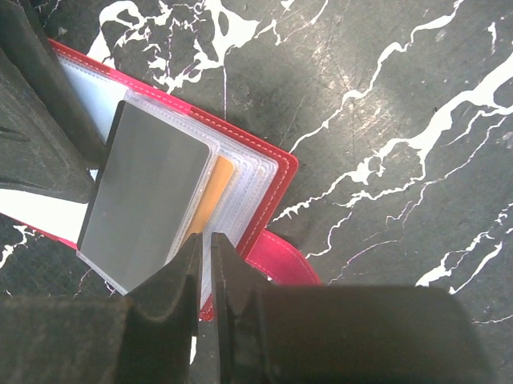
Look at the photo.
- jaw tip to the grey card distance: 0.04 meters
